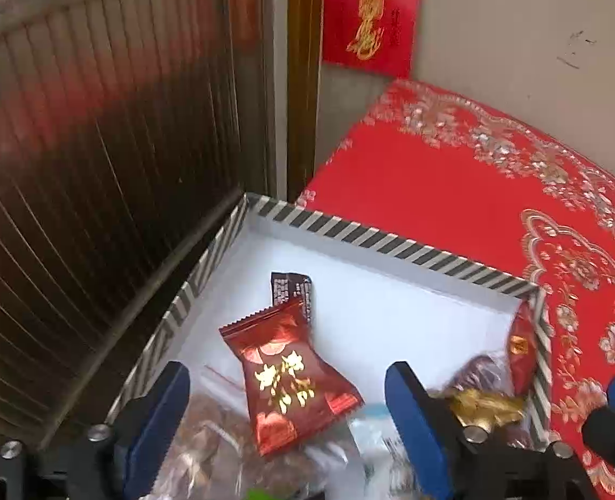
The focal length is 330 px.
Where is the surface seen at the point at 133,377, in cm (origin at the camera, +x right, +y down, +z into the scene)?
(-8.5, 6.1, 13.8)

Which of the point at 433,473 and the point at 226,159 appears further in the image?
the point at 226,159

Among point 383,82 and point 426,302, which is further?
point 383,82

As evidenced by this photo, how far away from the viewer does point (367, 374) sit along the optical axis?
0.184 m

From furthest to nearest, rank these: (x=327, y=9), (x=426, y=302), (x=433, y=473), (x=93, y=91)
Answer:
(x=327, y=9)
(x=93, y=91)
(x=426, y=302)
(x=433, y=473)

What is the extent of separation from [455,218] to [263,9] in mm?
456

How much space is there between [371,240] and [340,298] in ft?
0.141

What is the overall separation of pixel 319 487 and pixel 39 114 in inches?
13.86

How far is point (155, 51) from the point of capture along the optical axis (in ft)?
1.011

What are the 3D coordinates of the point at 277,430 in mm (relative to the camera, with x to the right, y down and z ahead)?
(-13, 82, 135)

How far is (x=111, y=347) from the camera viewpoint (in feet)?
1.297

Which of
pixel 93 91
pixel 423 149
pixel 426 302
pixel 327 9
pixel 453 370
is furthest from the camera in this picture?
pixel 327 9

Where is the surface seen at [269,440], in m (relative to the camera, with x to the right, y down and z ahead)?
(-0.016, 0.087, 0.133)

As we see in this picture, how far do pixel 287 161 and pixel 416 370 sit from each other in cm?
59.8

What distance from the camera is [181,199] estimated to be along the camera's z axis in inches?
18.52

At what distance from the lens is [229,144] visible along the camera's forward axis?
0.534 metres

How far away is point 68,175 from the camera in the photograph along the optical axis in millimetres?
268

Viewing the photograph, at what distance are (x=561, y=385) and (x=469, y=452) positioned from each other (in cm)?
20.3

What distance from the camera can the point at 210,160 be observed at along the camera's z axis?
502 mm

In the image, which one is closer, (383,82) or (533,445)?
(533,445)

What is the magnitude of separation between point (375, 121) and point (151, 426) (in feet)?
1.365

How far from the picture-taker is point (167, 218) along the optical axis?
45.3cm

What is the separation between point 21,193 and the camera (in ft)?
0.718
